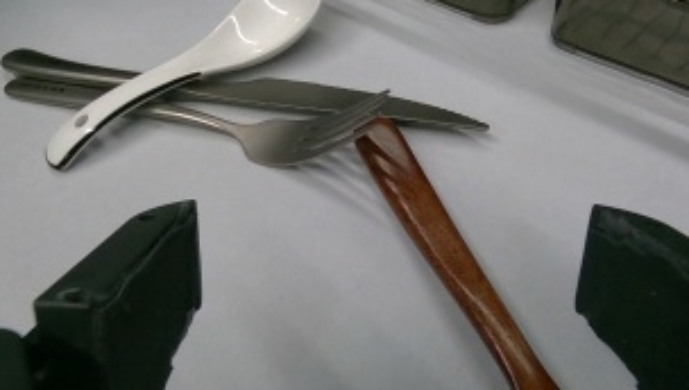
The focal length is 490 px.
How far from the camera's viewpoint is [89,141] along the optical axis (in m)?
0.188

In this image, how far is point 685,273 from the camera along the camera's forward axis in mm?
67

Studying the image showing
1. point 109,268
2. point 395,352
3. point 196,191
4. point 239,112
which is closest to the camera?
point 109,268

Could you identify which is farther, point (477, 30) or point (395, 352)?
point (477, 30)

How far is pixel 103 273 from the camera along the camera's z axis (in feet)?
0.213

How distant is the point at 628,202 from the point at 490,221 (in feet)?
0.136

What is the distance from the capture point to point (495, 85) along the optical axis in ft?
0.620

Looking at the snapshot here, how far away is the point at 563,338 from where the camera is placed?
126mm

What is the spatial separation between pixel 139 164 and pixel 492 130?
132 millimetres

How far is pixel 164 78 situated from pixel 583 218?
0.529 ft

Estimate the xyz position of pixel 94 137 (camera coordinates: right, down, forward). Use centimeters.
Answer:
(-10.3, -2.4, 20.1)

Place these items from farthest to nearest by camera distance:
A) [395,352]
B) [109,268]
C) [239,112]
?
[239,112]
[395,352]
[109,268]

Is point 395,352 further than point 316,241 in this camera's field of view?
No

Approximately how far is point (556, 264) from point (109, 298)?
11.9cm

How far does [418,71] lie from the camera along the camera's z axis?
0.654 feet

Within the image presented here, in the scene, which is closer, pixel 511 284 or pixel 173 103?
pixel 511 284

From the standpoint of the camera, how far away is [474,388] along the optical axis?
12.1 centimetres

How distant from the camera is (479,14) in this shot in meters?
0.213

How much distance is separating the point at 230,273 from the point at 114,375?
9.1 centimetres

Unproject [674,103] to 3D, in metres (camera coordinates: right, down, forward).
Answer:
(0.115, -0.032, 0.171)

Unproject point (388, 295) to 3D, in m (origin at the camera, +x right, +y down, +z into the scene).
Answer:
(0.012, 0.028, 0.140)

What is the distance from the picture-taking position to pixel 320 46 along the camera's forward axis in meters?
0.219

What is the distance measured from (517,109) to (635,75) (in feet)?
0.154
